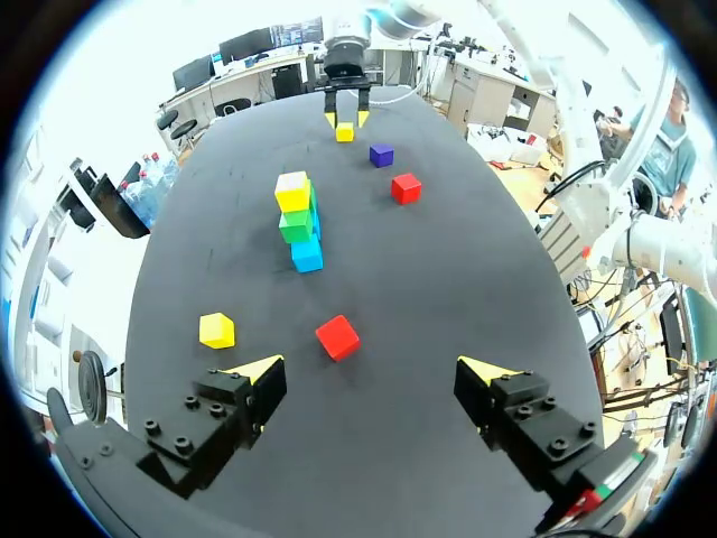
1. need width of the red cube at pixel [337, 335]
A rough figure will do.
3 cm
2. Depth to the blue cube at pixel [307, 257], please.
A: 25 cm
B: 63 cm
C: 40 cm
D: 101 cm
A: 25 cm
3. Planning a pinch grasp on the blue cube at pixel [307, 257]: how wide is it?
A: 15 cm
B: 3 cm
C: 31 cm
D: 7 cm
B: 3 cm
